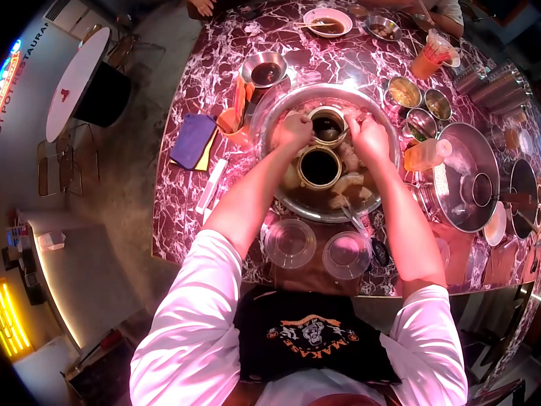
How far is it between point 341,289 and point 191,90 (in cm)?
86.8

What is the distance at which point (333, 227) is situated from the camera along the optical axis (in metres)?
0.58

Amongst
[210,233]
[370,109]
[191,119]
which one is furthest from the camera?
[191,119]

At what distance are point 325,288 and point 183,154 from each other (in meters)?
0.63

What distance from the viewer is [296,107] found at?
0.64m

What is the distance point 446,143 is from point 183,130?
77.4cm

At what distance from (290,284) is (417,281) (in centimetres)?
39.2

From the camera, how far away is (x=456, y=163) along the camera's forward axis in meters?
0.51

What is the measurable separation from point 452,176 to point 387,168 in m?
0.45

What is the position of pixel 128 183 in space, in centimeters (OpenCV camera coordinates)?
(-138.0, -18.9, 165.4)

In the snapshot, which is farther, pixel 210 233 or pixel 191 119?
pixel 191 119

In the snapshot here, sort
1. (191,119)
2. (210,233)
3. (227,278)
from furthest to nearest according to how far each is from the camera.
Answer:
(191,119) → (210,233) → (227,278)

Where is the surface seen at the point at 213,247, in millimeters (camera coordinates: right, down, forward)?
(-85, 65, 295)

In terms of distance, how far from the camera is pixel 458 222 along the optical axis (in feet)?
1.68

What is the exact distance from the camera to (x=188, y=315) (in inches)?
7.92

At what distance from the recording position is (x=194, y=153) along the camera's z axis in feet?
2.09

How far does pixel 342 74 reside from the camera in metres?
0.57

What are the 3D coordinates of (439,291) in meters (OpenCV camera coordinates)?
(0.268, 0.143, 0.227)

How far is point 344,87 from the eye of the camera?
0.57 metres

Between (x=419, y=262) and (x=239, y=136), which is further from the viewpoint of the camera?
(x=239, y=136)

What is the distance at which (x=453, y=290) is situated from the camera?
1.564 feet

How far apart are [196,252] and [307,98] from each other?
594 mm

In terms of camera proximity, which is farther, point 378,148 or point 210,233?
point 378,148
